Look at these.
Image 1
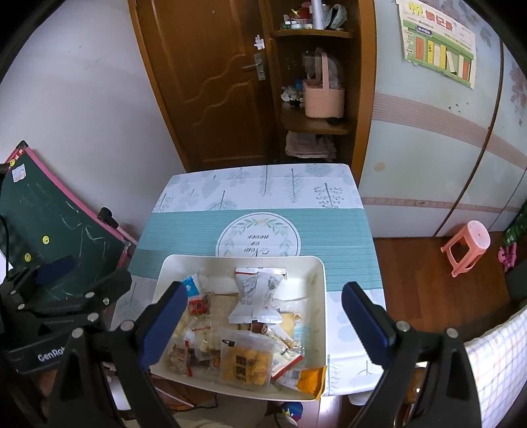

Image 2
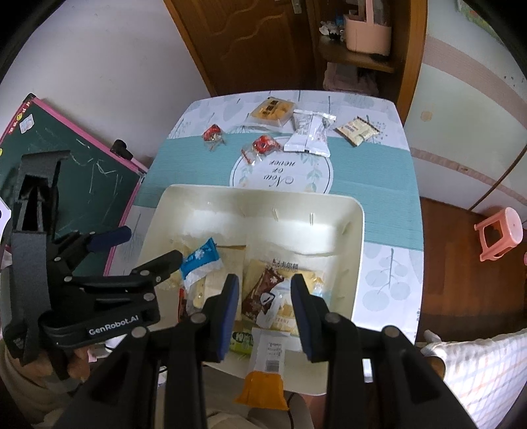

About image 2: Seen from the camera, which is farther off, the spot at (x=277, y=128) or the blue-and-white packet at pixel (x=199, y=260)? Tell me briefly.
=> The spot at (x=277, y=128) is the more distant one.
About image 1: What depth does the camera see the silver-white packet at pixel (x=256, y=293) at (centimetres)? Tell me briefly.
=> 32.4 cm.
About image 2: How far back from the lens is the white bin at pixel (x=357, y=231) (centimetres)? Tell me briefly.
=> Roughly 23.9 cm.
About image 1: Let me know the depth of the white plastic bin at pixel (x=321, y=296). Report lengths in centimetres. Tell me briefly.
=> About 32.6 cm from the camera.
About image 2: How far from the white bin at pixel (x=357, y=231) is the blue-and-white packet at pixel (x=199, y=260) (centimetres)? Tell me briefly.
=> Best guess: 21.8 cm.
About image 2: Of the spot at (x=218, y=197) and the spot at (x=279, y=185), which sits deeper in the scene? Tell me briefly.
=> The spot at (x=279, y=185) is the more distant one.
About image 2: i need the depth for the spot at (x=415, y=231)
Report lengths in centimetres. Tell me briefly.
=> The camera is 28.2 cm from the spot at (x=415, y=231).
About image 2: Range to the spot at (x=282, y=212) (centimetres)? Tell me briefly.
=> Looks like 31.8 cm.
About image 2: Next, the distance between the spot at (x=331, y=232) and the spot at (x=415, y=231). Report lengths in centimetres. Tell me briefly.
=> It comes to 16.1 cm.
